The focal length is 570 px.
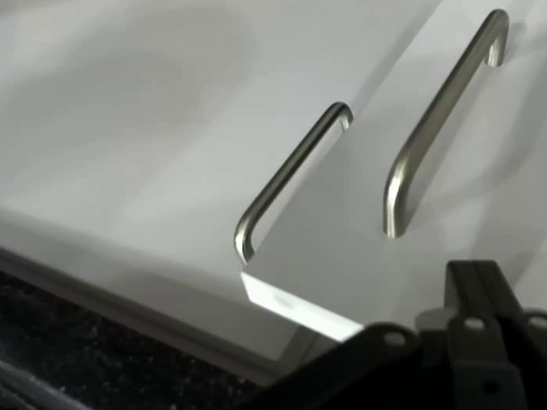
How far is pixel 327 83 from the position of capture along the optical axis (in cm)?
36.5

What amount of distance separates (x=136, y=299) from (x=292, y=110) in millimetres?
145

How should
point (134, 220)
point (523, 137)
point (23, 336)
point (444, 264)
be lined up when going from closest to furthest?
1. point (444, 264)
2. point (523, 137)
3. point (23, 336)
4. point (134, 220)

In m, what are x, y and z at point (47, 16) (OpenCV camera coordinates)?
(-0.189, -0.160, 0.537)

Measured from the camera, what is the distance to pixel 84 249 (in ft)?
1.050

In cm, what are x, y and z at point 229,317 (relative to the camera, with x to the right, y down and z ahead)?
(-1.9, 5.0, 26.0)

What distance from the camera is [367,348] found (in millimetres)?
113

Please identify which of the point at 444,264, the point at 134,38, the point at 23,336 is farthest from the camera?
the point at 134,38

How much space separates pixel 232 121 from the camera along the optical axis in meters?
0.362

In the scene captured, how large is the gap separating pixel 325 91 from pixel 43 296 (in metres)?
0.193

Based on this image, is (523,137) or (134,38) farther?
(134,38)

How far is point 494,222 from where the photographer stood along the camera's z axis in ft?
0.640

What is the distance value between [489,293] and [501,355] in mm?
34

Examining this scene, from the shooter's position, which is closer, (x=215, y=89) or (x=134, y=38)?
(x=215, y=89)

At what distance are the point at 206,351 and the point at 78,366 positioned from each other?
0.172ft

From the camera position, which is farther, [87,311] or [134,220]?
[134,220]

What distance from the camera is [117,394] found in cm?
23.8

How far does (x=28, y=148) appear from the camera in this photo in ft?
1.312

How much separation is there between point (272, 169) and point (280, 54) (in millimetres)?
118

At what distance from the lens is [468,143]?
8.59 inches

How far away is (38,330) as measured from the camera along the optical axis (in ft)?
0.900

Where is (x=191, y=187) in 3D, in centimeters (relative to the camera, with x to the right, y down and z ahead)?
(-4.4, -0.9, 33.0)

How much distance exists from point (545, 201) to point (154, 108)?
0.893ft
